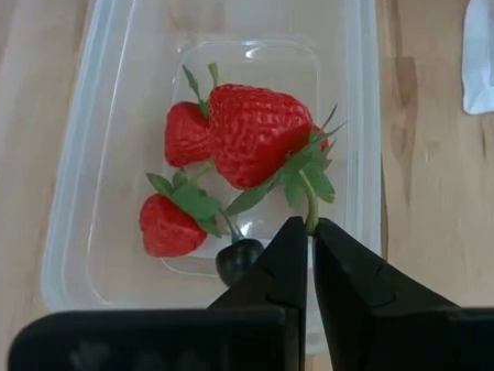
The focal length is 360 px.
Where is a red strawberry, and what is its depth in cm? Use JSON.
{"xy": [173, 235], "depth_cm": 15.1}
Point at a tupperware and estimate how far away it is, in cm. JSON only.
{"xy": [283, 28], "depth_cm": 19.8}
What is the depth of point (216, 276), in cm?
17.5
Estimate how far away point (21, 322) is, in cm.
17.6
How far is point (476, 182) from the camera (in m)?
0.181
